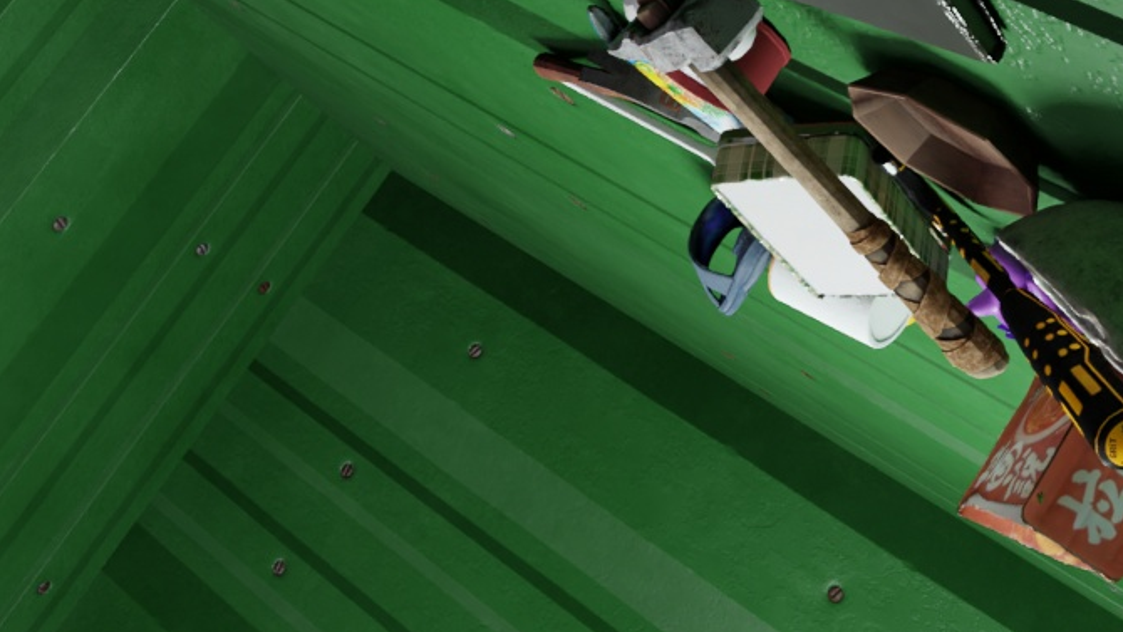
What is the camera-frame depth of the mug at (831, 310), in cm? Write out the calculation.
Opposite edges: (767, 274), (912, 322)
Actual size across the view ≈ 13.1 cm
Size in pixels = √((912 − 767)² + (322 − 274)²) = 153 px
Focal length ≈ 1540 px
Depth = focal length × actual size ÷ size in pixels = 1540 × 13.1 ÷ 153 = 131.9 cm
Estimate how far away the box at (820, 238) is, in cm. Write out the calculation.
Opposite edges: (731, 138), (885, 292)
Actual size across the view ≈ 15.8 cm
Size in pixels = √((885 − 731)² + (292 − 138)²) = 218 px
Depth = focal length × actual size ÷ size in pixels = 1540 × 15.8 ÷ 218 = 111.6 cm
